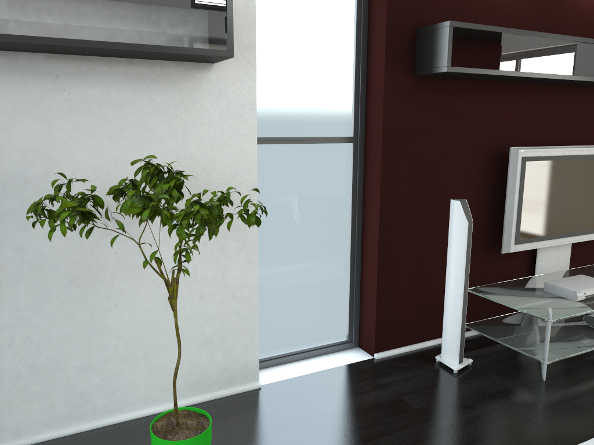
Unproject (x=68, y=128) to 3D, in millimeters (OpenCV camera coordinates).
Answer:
(-1131, -464, 2548)

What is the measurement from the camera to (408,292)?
3761 millimetres

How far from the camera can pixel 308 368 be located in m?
3.55

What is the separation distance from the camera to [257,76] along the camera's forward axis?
10.4 feet

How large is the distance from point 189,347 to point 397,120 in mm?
1984

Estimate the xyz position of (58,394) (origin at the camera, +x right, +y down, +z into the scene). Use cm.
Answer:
(-127, 92, 274)

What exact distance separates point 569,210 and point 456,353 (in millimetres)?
1602

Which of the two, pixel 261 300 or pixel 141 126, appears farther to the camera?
pixel 261 300

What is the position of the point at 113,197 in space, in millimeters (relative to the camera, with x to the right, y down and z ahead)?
(-853, -118, 2397)

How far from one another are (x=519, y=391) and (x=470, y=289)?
2.87 ft

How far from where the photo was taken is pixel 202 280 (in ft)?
9.87

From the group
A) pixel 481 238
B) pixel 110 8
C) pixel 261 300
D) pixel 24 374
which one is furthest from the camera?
pixel 481 238

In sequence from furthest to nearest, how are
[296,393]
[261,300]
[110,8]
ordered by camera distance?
[261,300] > [296,393] > [110,8]

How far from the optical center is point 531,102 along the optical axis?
158 inches

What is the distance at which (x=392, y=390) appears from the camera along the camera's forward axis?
10.7ft

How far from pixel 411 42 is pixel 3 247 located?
2.70 metres

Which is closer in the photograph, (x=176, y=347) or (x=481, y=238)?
(x=176, y=347)

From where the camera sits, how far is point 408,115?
11.4ft

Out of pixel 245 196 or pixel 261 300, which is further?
pixel 261 300

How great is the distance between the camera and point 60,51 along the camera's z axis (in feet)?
7.78

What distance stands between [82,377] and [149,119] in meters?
1.44

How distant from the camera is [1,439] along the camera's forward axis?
265 cm

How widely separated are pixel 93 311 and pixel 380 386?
71.5 inches
